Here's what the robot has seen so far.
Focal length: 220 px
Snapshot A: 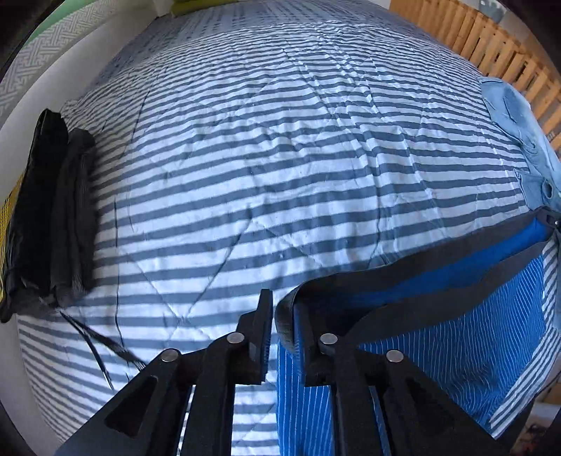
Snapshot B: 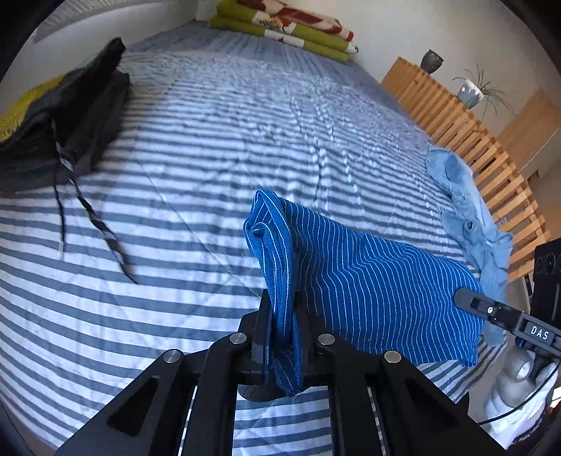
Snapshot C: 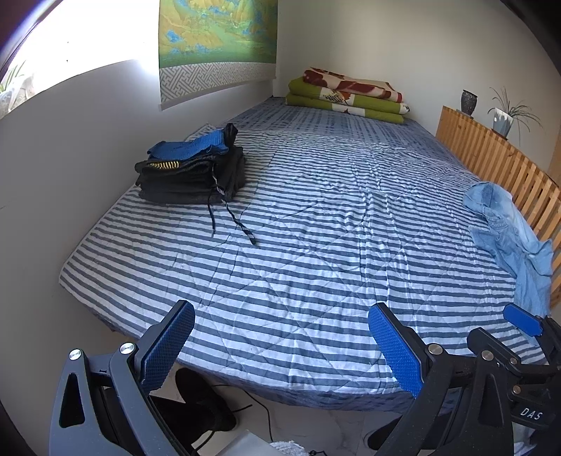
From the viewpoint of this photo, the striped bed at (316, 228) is 18.4 inches away.
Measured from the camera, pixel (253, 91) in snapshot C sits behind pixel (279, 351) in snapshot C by 43.5 inches.
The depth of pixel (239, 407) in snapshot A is 5.7 inches.
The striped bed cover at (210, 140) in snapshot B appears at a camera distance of 11.3 inches.
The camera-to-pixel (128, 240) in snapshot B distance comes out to 7.3 inches.
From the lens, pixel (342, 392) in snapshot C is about 9.2 inches away.
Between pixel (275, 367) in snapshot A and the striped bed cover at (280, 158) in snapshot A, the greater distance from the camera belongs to the striped bed cover at (280, 158) in snapshot A.
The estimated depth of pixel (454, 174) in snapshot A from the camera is 8.0 inches.
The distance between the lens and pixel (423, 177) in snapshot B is 19.8 inches.
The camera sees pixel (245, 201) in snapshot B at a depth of 10.1 inches.
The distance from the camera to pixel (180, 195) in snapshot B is 9.0 inches.
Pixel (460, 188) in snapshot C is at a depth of 25.7 inches.
